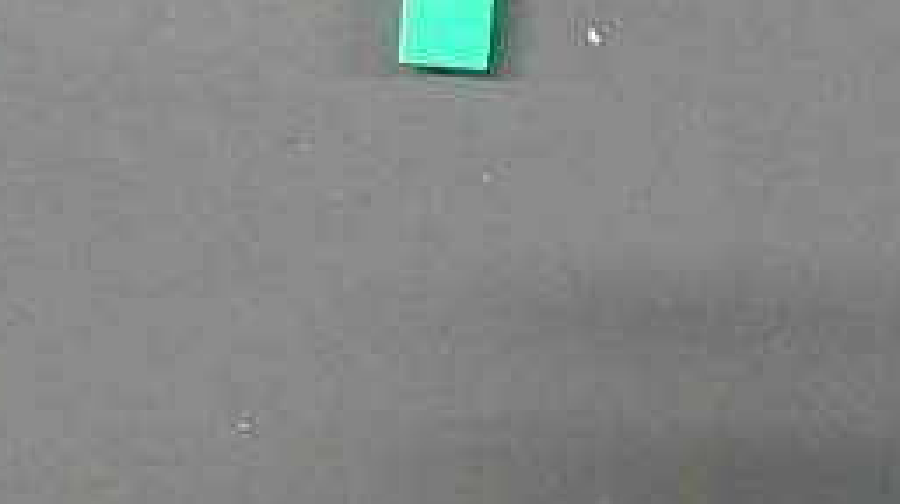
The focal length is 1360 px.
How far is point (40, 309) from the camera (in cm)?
58.0
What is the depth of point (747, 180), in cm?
56.7
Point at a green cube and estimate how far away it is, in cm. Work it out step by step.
Location: (442, 8)
Edge pixels: (400, 20), (491, 26)
Apparent span = √((491 - 400)² + (26 - 20)²) = 91 px
Real span ≈ 3.7 cm
Depth = focal length · real span / apparent span = 1360 · 3.7 / 91 = 55.3 cm
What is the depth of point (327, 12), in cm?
56.2
